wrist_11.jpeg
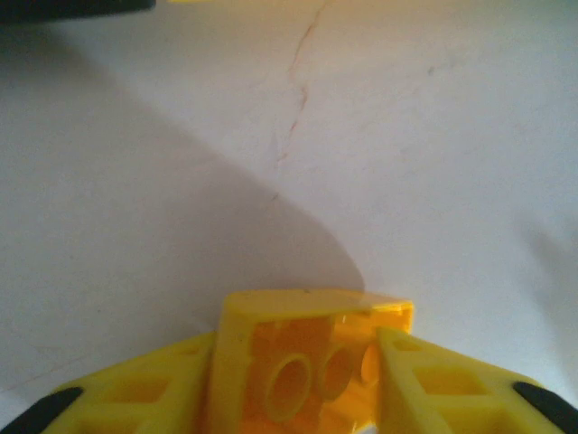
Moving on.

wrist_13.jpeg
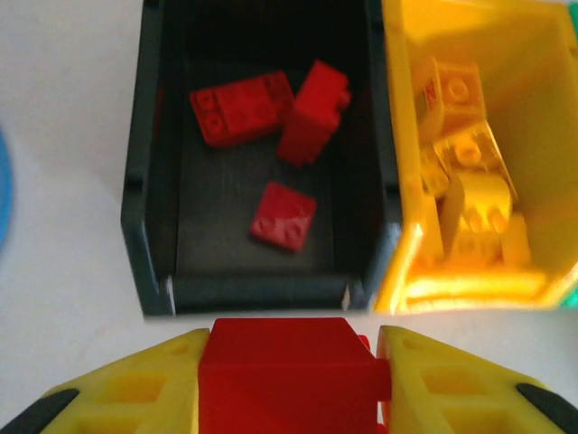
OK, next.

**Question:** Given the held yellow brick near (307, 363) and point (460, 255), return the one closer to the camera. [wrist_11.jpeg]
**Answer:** the held yellow brick near (307, 363)

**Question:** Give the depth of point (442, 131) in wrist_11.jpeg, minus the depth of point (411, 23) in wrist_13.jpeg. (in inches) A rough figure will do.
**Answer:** -4 inches

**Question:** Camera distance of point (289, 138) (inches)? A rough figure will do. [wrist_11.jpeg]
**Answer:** 4 inches

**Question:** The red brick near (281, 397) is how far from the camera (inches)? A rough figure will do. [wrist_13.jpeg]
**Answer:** 3 inches

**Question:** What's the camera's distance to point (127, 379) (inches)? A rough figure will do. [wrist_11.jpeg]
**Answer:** 3 inches

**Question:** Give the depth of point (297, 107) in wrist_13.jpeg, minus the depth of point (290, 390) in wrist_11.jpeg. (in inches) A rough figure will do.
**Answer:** 4 inches

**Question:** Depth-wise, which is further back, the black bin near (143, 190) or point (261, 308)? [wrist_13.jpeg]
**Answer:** point (261, 308)

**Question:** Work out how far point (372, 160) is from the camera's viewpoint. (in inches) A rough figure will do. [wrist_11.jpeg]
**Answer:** 4 inches

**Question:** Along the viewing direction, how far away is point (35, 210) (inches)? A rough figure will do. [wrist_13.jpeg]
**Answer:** 8 inches

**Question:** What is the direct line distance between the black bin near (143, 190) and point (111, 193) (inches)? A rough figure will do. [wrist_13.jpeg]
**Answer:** 4 inches

